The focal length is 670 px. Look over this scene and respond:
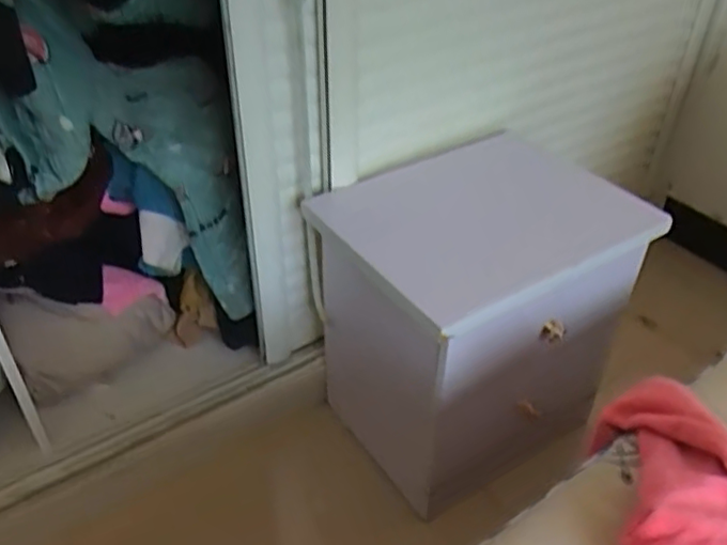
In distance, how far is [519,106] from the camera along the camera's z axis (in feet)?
3.977

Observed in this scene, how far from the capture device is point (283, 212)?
1027 millimetres

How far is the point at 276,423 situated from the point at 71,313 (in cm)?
38.3

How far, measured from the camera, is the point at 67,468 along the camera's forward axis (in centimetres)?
101.8

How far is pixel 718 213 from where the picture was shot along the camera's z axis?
5.037 feet

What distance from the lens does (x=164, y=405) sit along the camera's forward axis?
1101 millimetres

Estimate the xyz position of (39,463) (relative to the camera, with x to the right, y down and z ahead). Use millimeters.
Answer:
(-485, 285, 1006)

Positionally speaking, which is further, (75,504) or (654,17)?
(654,17)

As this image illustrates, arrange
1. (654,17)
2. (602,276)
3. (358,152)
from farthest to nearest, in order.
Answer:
(654,17) → (358,152) → (602,276)

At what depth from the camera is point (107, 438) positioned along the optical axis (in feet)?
3.461

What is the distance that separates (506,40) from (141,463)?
900mm

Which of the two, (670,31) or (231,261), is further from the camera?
(670,31)

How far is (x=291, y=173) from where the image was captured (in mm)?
1011

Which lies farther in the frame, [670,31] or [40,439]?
[670,31]

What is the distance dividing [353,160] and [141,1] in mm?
434

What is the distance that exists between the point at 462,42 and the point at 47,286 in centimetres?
78.7

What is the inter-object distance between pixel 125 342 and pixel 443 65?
69.2 centimetres

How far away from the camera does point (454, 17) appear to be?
1032 mm

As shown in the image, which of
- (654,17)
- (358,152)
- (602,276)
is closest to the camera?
(602,276)

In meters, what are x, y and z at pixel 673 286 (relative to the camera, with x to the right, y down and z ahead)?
(0.684, 0.032, 1.487)

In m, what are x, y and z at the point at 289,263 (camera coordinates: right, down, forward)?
(-0.120, -0.015, 1.085)

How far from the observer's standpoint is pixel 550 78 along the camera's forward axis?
1.219 m

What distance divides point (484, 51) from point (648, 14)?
0.427 m
